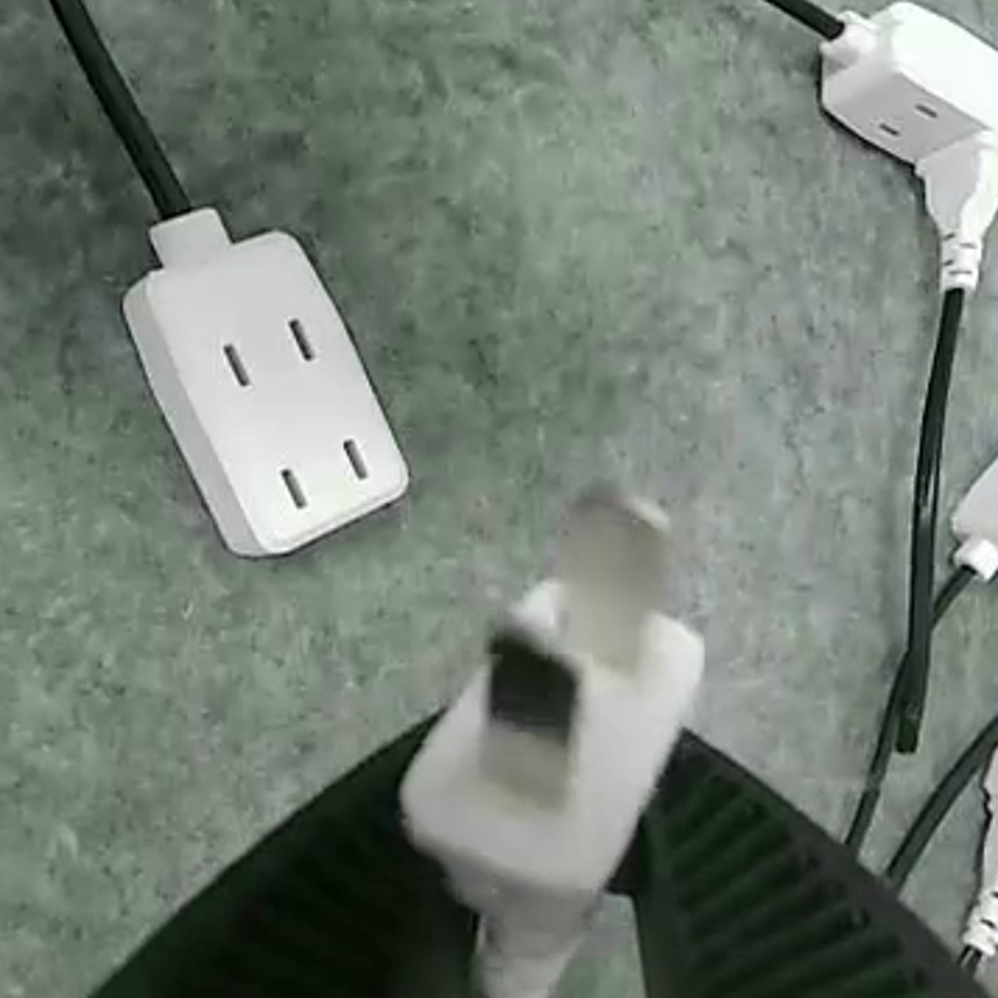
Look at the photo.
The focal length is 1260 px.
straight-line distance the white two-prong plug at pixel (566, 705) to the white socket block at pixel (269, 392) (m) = 0.12
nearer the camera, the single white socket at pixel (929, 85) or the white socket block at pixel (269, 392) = white socket block
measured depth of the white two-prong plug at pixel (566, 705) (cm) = 11
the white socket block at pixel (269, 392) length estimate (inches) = 2
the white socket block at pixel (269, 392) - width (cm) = 3
